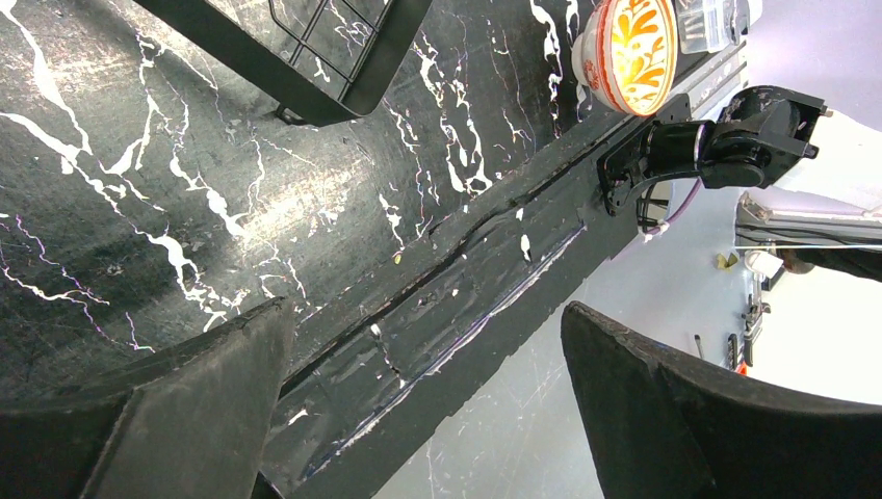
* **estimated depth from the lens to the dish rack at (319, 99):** 208 mm.
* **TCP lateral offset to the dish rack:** Left by 50 mm.
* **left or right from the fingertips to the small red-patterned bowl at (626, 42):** Right.
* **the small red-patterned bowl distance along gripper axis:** 341 mm.
